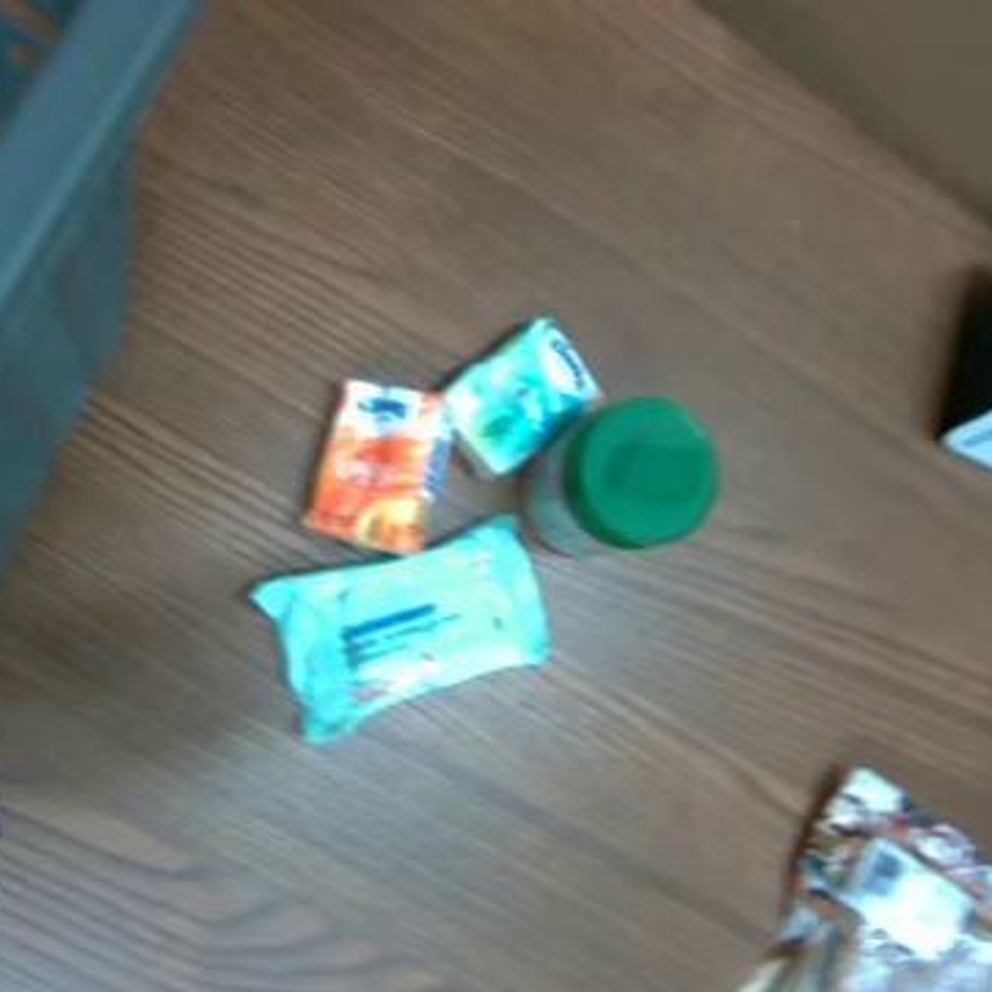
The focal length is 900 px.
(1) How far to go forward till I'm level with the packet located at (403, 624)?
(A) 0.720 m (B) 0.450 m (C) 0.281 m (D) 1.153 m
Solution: C
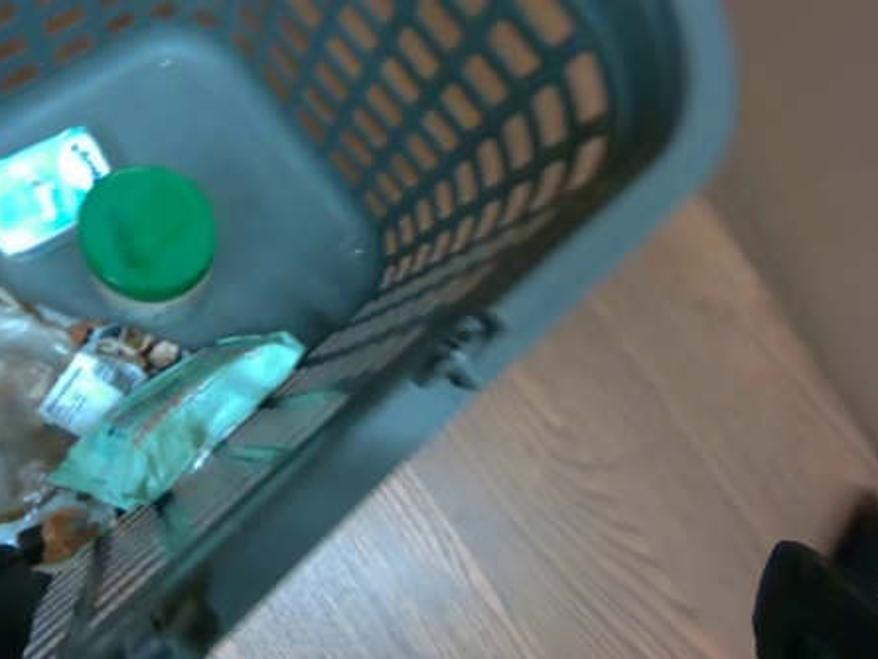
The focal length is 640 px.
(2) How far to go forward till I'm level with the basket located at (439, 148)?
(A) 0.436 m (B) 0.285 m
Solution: B
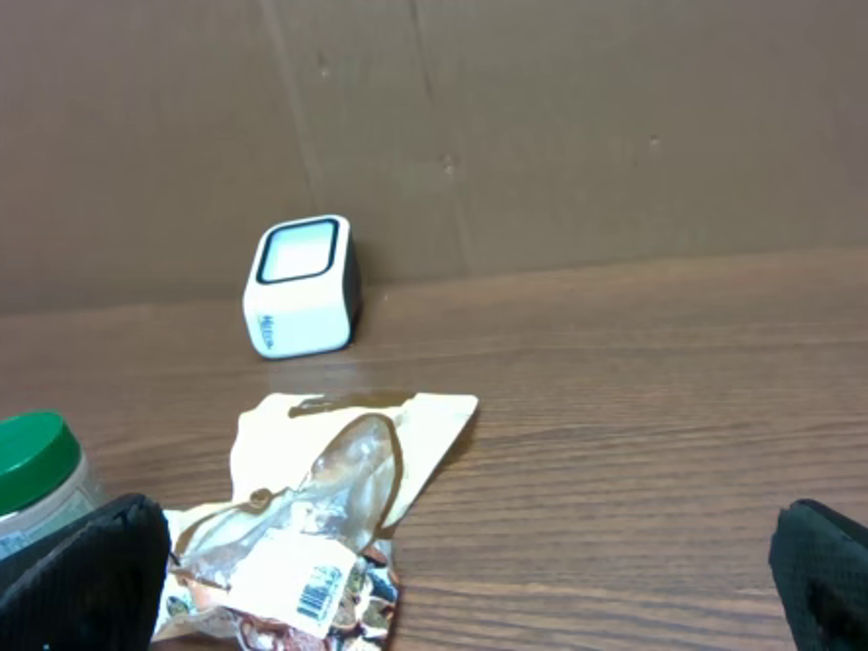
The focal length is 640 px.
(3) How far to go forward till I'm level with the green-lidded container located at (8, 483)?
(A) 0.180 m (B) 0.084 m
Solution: A
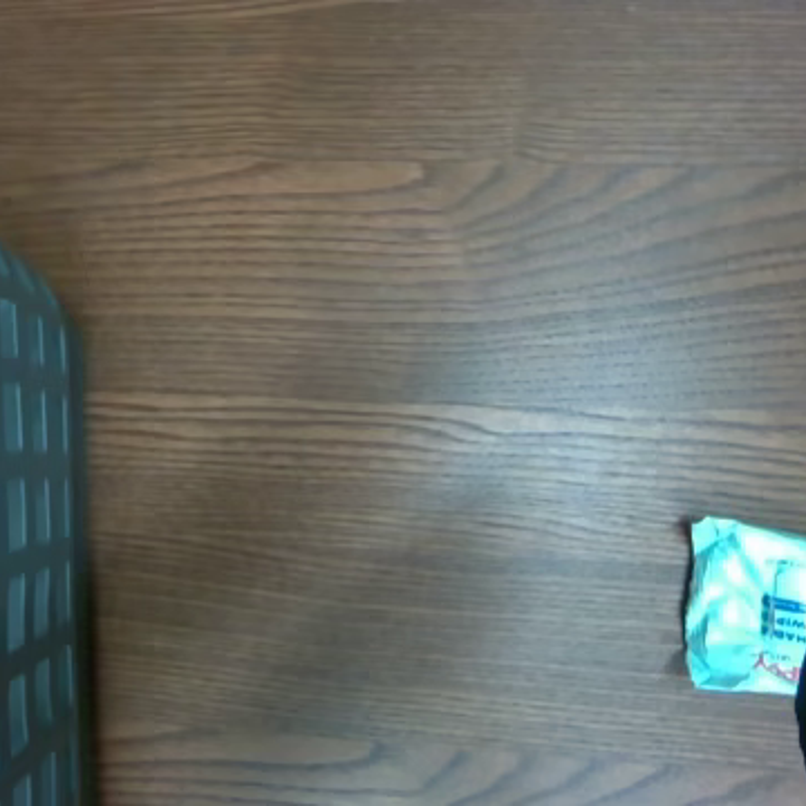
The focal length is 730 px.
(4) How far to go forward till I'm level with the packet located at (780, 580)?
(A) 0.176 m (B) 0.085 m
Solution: A
